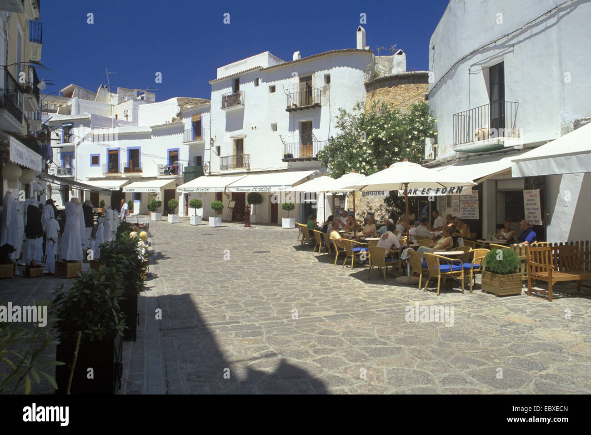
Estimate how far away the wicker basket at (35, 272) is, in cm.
835.9
